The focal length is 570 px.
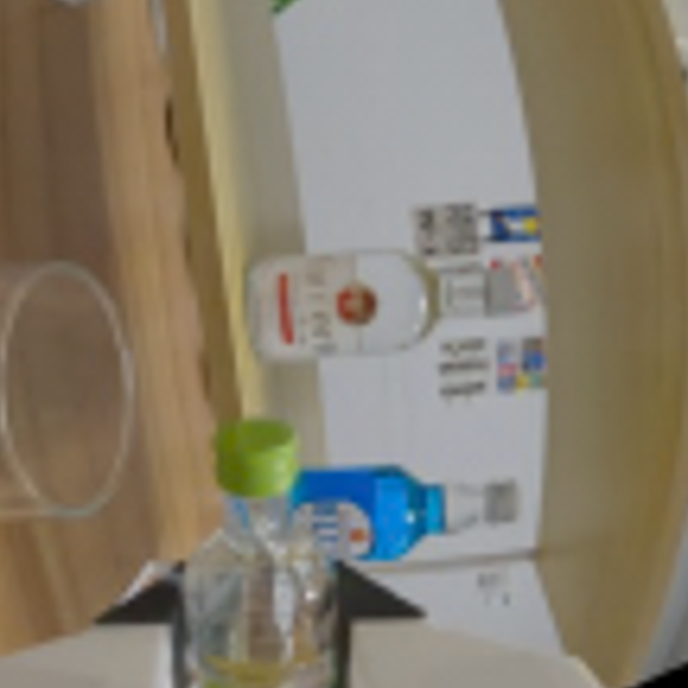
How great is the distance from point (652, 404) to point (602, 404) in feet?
0.213

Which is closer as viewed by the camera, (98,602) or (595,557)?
(595,557)

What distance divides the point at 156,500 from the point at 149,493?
0.63 inches

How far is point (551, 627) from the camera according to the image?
7.511 feet

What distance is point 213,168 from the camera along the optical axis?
168 mm

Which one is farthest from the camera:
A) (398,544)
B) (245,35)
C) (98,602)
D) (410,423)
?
(410,423)

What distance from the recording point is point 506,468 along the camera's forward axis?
2.125 metres

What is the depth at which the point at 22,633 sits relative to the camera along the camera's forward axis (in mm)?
249

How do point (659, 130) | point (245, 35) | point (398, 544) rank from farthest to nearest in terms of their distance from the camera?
point (245, 35) → point (398, 544) → point (659, 130)

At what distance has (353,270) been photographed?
0.192 m

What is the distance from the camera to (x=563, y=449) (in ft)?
1.104

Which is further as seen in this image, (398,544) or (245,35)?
(245,35)

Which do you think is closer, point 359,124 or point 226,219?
point 226,219

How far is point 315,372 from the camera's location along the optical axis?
1.217 feet

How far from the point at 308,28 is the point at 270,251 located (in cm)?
190.8

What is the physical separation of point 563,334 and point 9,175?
1.149 ft

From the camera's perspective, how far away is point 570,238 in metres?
0.295

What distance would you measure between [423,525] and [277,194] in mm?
174

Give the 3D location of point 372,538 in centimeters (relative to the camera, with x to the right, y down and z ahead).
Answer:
(1.3, 7.5, 20.7)

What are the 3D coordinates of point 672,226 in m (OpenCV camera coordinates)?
(0.121, -0.039, 0.172)

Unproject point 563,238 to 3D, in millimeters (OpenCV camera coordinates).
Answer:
(131, -58, 306)

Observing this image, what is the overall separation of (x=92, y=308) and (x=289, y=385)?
5.71 inches

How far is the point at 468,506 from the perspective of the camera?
0.219 meters
